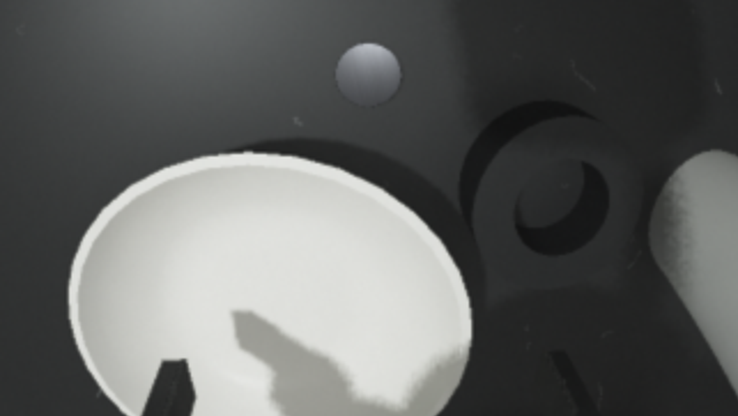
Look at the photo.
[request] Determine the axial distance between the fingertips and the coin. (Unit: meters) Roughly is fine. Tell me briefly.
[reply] The coin is 0.04 metres ahead.
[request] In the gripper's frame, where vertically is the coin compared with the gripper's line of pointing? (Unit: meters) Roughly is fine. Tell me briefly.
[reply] It's 0.08 metres up.
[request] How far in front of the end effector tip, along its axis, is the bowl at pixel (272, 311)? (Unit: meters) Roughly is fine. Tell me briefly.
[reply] 0.04 metres ahead.
